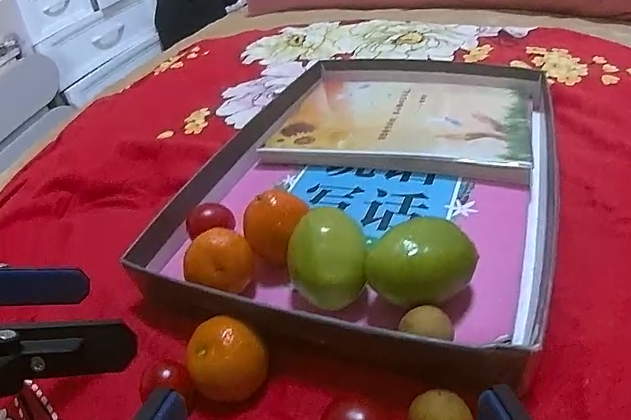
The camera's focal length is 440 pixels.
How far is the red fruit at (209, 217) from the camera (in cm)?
27.5
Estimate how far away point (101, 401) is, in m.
0.208
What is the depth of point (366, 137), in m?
0.319
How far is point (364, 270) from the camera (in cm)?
20.2
